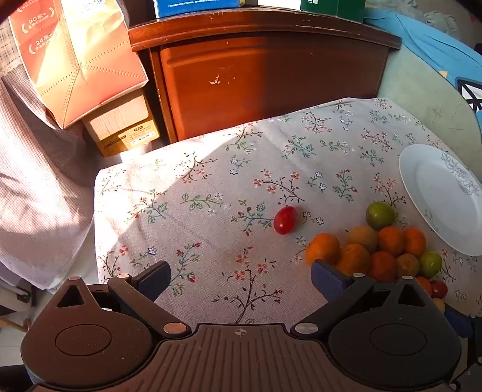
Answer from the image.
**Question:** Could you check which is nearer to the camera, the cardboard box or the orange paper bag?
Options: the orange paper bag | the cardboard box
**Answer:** the orange paper bag

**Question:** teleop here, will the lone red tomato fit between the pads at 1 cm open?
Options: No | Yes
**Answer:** No

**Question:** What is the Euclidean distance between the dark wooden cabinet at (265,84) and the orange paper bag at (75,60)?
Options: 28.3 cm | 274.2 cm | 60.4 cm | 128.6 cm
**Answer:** 28.3 cm

